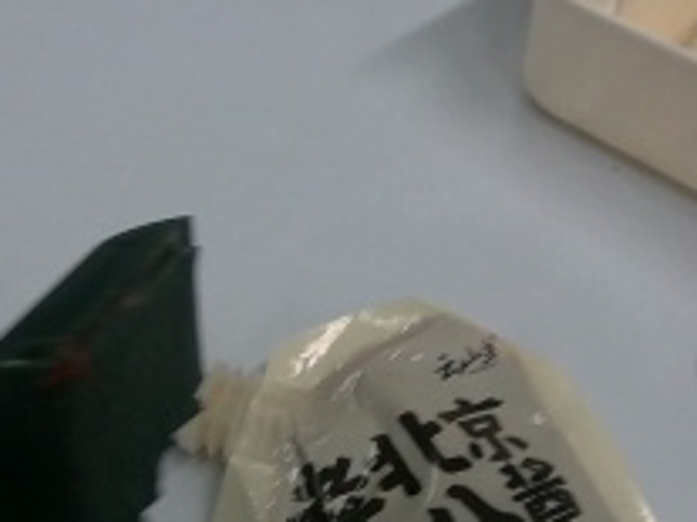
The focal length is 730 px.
So how far away from us is the spot at (294, 395) in this picture (centimetres)? Round it. Answer: 17 cm
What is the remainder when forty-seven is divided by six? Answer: The remainder is five, since six times seven is forty-two.
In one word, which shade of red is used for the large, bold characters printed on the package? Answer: Black
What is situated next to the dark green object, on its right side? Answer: A cream-coloured package with writing
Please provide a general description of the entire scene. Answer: The photograph shows a pale, plain surface on which a shiny cream-coloured package with bold black Chinese characters rests near the bottom. A dark green object with small reddish marks is at the left, and part of a whitish container is visible in the upper right corner. The image is somewhat blurry.
Which is nearest the camera out of the spot at (254, 31) and the pouch at (439, 496)? Answer: the pouch at (439, 496)
